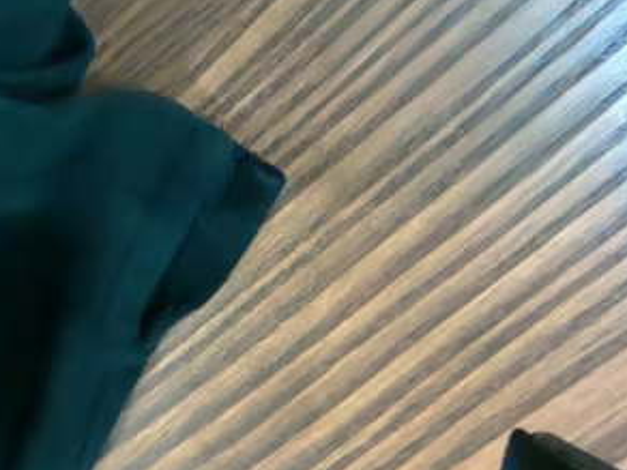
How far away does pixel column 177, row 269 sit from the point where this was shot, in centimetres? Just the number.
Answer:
14.6
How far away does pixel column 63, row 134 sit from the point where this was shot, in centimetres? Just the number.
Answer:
13.3
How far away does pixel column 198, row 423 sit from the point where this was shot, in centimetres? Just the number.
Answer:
16.5
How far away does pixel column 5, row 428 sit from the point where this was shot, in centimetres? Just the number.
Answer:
15.5
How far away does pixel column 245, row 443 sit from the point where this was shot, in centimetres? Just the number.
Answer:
16.8
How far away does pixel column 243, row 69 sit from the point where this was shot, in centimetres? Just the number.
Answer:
13.6
